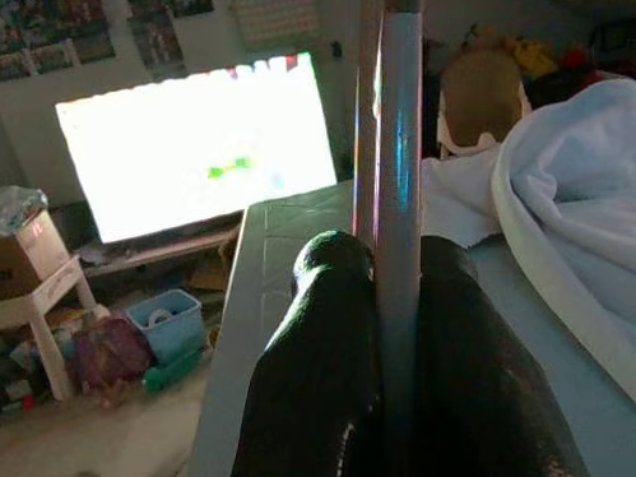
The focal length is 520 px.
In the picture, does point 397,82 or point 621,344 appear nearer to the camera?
point 397,82

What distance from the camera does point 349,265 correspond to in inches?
2.98

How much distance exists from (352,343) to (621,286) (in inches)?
9.82

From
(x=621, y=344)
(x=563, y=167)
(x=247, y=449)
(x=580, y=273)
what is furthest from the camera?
(x=563, y=167)

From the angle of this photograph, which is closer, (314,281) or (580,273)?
(314,281)

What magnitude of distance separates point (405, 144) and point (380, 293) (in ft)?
0.072

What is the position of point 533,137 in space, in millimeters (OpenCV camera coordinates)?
(173, -81, 404)

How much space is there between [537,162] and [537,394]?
1.208 ft

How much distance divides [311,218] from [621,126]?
0.928 ft

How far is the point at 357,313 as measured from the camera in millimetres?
67

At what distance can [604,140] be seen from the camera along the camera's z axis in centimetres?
39.0

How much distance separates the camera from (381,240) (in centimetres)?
7.3

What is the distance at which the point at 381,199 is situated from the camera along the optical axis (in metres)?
0.074

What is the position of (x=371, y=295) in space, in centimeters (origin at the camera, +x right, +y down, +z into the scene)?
(0.8, 0.8, 7.2)

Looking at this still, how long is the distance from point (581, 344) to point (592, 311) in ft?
0.058

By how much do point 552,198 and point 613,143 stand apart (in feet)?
0.238

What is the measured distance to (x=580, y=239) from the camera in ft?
1.027

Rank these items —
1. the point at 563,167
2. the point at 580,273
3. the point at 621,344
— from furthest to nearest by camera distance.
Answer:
the point at 563,167, the point at 580,273, the point at 621,344

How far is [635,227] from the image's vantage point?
12.60 inches

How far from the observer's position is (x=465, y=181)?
1.571 feet

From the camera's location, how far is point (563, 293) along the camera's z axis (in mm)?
260

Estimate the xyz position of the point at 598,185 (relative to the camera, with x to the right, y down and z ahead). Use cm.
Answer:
(22.0, -4.1, 39.0)

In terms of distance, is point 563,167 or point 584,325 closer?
point 584,325
